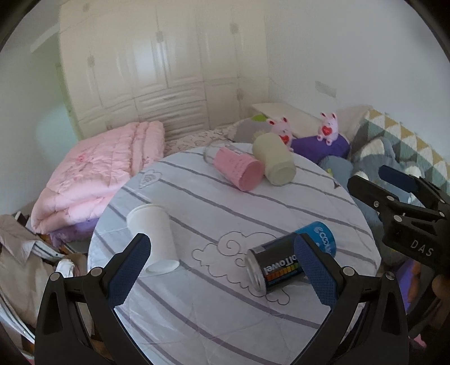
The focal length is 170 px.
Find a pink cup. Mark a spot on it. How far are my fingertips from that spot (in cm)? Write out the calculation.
Where the fingertips would meet: at (221, 230), depth ≈ 13.1 cm
Pink cup: at (236, 165), depth ≈ 31.8 cm
Forward = object depth - fingertip depth = 31.8 - 13.1 = 18.7 cm
Right of the fingertips ≈ 2.9 cm
Down from the fingertips ≈ -7.1 cm
Distance = √(forward² + right² + down²) = √(18.7² + 2.9² + (-7.1)²) = 20.2 cm
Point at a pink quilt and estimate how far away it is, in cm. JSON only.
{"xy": [103, 161], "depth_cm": 86.0}
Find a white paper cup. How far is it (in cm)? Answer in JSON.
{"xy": [150, 219], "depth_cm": 23.3}
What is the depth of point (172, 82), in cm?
155.8
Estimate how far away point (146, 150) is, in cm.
102.5
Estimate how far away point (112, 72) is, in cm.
126.7
